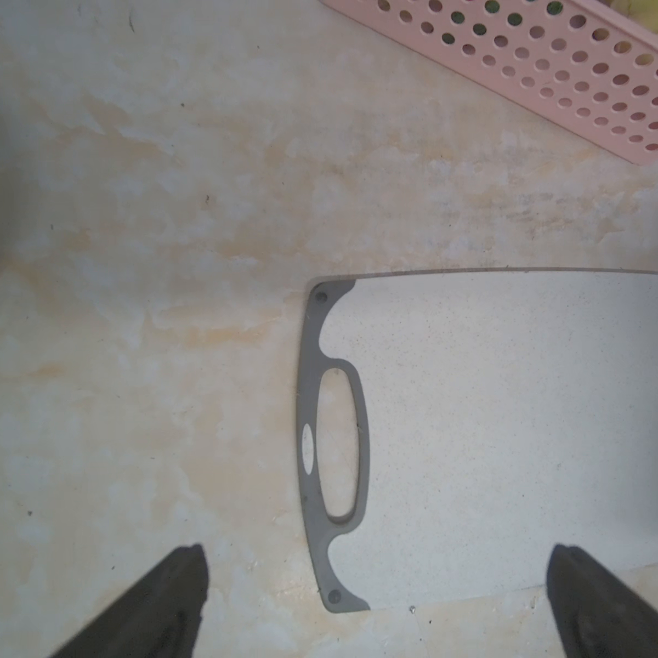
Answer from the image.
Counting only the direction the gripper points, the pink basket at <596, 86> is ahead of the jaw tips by 20.4 cm.
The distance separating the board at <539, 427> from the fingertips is 20.8 cm.
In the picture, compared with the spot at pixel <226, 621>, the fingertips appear higher.
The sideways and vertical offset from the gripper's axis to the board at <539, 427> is 12.7 cm to the right and 8.2 cm down.
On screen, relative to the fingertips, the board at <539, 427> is higher.
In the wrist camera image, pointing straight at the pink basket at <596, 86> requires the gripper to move up.
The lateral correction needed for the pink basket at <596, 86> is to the right.
